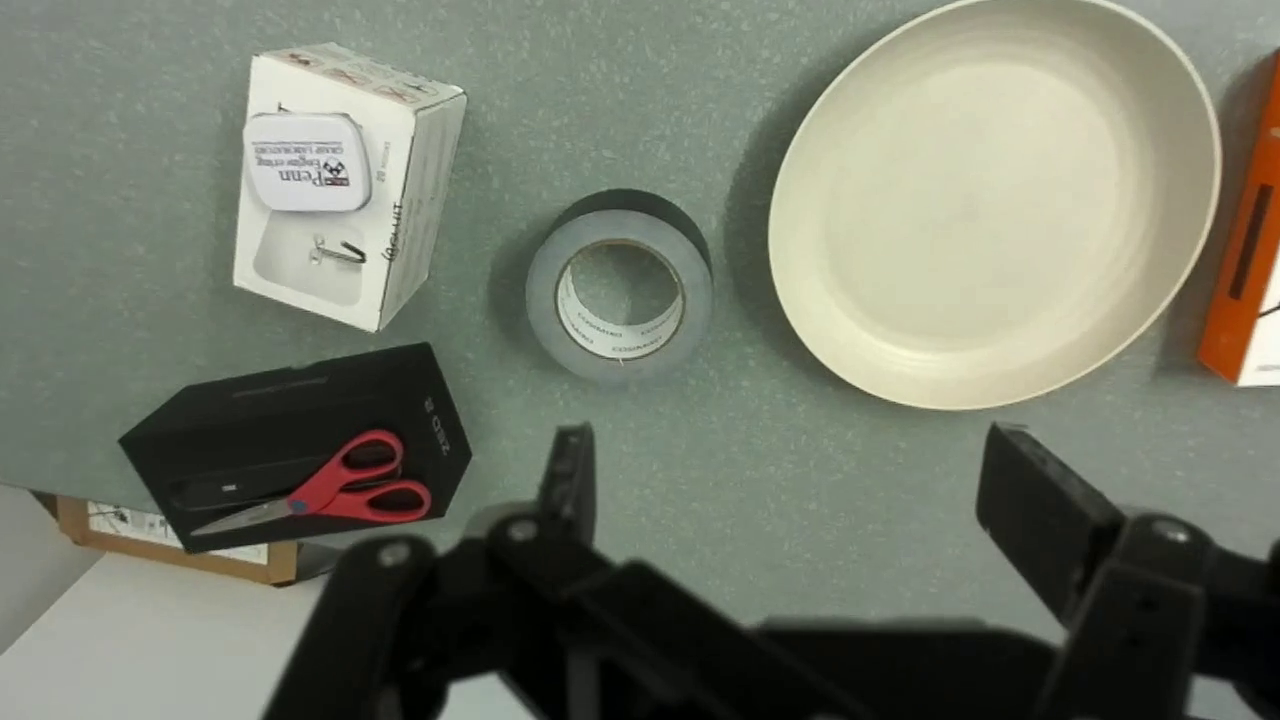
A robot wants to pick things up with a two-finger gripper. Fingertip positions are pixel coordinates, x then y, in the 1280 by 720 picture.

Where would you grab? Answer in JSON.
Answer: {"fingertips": [[660, 295], [723, 311]]}

